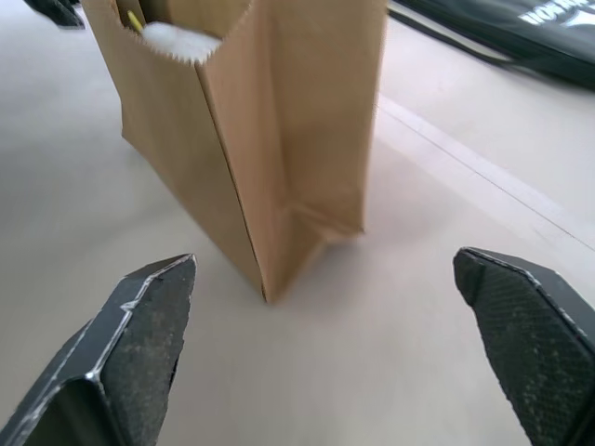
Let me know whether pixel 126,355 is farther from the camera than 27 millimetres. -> Yes.
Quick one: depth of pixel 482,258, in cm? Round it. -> About 9 centimetres.
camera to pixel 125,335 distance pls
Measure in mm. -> About 62 millimetres.
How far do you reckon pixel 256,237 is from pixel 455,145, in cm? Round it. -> About 22 centimetres.
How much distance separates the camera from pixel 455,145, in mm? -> About 314 millimetres.
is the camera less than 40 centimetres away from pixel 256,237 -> Yes.
